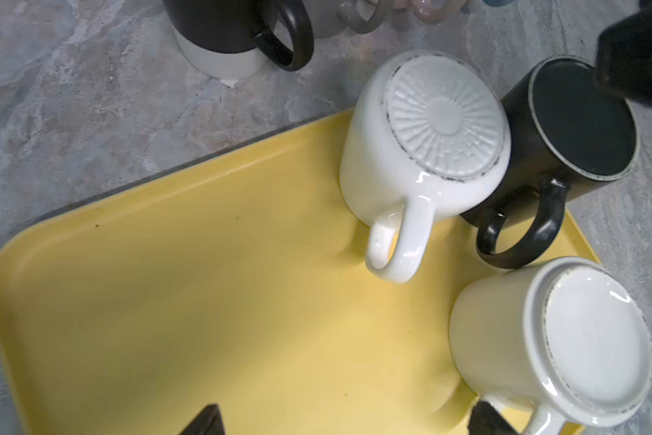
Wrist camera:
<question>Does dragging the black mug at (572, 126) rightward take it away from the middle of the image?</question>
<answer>yes</answer>
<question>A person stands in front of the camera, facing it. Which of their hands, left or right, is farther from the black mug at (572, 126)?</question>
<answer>right</answer>
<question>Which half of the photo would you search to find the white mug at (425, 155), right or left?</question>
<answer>right</answer>
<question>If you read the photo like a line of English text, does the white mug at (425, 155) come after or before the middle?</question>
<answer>after</answer>
